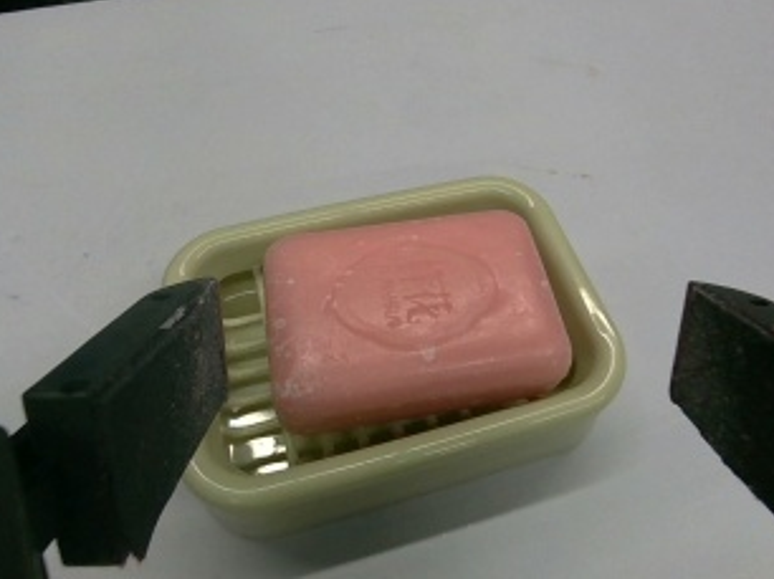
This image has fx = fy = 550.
In image terms, the vertical direction the pink soap bar must move to reach the pale green soap dish at (279, 481) is down.
With the pink soap bar as the reference, the pale green soap dish at (279, 481) lies to the left in the picture.
